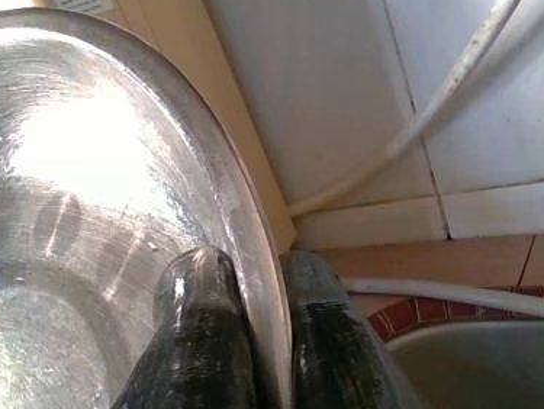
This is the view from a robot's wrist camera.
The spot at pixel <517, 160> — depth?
38.2 cm
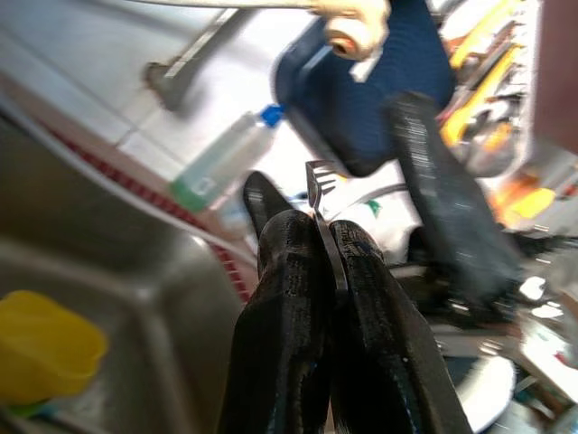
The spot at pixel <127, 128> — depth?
48.7 cm
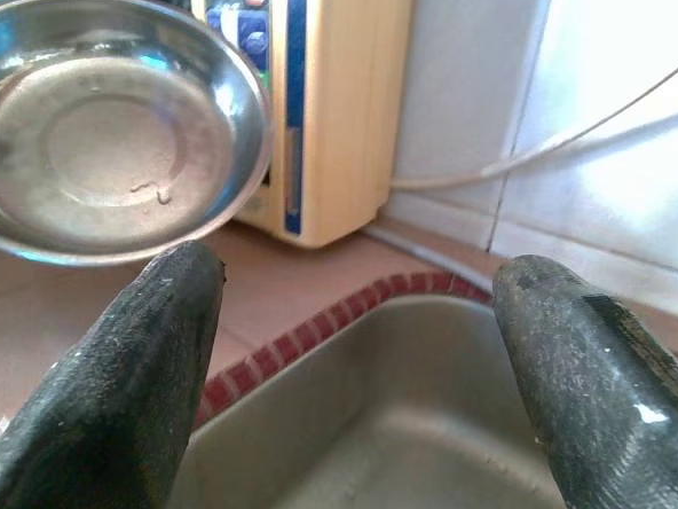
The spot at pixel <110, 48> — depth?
30.8 cm
